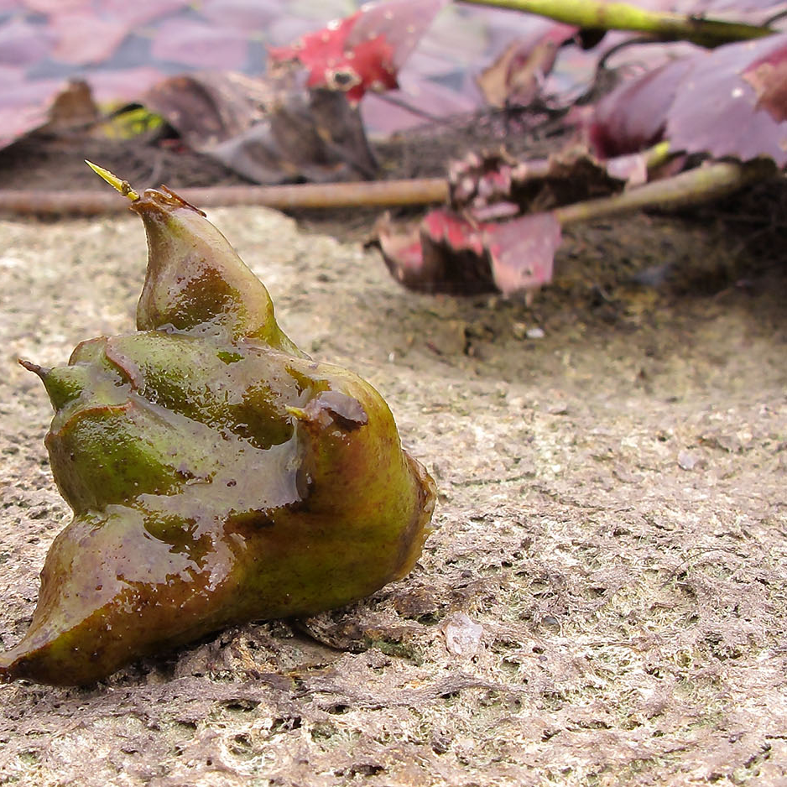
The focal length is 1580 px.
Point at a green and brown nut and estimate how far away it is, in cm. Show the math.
Location: (210, 473)
Edge pixels: (97, 680), (268, 294)
Apparent span = sqrt((268 - 97)^2 + (680 - 294)^2) = 422 px
Physical span ≈ 3.3 cm
Depth = focal length * physical span / apparent span = 1580 * 3.3 / 422 = 12.4 cm
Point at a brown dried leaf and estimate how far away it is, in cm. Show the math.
Location: (469, 252)
Edge pixels: (382, 252), (556, 250)
Apparent span = sqrt((556 - 382)^2 + (252 - 250)^2) = 174 px
Physical span ≈ 1.9 cm
Depth = focal length * physical span / apparent span = 1580 * 1.9 / 174 = 17.3 cm
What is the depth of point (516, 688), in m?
0.124
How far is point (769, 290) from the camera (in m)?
0.187
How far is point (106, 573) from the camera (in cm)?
12.1
